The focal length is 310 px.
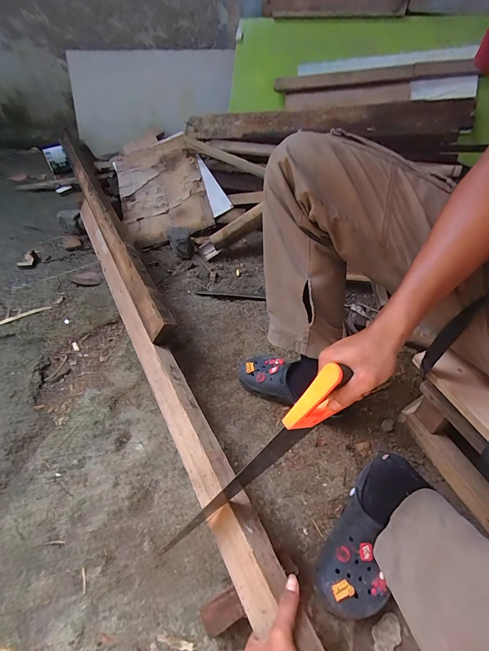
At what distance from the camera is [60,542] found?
55.1cm

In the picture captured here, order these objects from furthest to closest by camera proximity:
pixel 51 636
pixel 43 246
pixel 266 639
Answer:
pixel 43 246 > pixel 51 636 > pixel 266 639

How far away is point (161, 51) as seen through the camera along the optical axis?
4.353ft

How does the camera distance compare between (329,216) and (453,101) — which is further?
(453,101)

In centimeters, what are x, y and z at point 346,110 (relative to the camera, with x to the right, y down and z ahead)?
(37.9, -80.0, 116.4)

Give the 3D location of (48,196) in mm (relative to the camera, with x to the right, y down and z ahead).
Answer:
(-878, -578, 1407)

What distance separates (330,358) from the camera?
1.241 feet

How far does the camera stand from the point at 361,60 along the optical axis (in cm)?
112.9

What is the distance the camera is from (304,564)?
515 mm

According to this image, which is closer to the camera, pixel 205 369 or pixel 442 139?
pixel 205 369

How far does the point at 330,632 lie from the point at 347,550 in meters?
0.114

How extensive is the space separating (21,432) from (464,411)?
2.812 ft

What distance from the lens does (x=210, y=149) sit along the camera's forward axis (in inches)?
48.19

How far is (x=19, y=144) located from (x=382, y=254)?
2058 mm

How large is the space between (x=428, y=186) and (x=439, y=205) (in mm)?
31

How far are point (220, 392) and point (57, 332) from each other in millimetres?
522

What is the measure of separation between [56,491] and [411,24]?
1718 mm

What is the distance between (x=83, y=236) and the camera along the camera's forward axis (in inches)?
46.34

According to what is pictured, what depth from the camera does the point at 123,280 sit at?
2.688ft

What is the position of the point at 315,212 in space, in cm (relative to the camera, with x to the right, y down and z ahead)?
(10.1, -16.2, 45.0)

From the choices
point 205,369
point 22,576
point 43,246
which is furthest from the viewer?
point 43,246

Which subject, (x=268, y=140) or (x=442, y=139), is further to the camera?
(x=268, y=140)

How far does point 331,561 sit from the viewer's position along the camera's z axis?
481 mm
